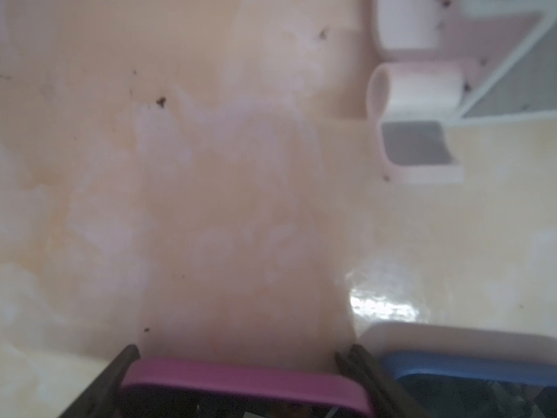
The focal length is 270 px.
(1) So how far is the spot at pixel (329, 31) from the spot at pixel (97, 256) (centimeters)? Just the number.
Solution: 8.5
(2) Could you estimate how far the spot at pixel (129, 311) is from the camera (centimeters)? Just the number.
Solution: 8.1
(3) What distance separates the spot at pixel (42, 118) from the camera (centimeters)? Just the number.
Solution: 6.3
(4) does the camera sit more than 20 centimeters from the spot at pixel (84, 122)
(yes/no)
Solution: no
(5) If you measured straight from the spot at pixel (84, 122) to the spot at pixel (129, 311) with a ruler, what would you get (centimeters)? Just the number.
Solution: 5.5
